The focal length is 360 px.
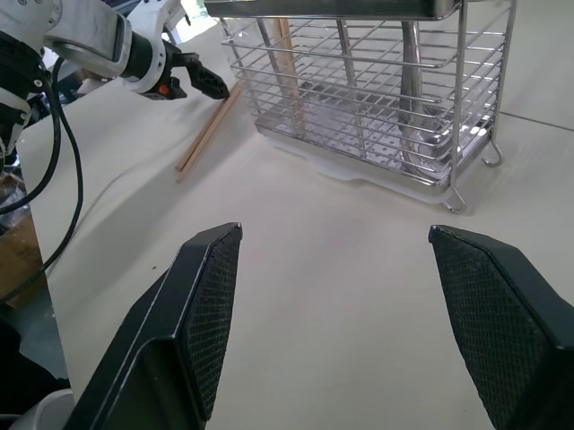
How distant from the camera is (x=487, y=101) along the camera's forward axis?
0.25 metres

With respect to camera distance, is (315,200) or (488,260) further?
(315,200)

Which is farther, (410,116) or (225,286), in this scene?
(410,116)

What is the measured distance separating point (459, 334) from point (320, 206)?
20.5 cm

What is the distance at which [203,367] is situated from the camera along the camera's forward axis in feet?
0.22

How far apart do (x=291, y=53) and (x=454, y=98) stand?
12.8 centimetres

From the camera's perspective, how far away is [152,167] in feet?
1.35

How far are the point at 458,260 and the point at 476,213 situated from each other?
17.6 centimetres

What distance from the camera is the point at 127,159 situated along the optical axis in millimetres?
442

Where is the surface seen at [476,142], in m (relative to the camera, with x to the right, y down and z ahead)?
(0.135, -0.050, 0.244)

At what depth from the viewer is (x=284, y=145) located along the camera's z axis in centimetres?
35.6

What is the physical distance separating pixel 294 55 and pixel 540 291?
0.832 ft

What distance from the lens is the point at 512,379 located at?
0.207 ft

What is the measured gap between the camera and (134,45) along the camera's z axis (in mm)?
355

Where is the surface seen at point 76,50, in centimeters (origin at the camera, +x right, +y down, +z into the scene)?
(-18.2, -14.5, 30.9)

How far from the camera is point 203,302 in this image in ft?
0.22

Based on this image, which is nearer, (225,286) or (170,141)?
(225,286)

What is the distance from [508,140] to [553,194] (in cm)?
6.3

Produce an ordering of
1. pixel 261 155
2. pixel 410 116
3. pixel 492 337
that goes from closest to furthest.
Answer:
pixel 492 337 → pixel 410 116 → pixel 261 155

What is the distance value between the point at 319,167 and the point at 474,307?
25.1 cm

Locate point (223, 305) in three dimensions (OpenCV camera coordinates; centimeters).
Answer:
(-1.3, 2.1, 8.1)

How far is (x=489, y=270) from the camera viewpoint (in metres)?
0.07

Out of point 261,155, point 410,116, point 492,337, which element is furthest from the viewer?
point 261,155
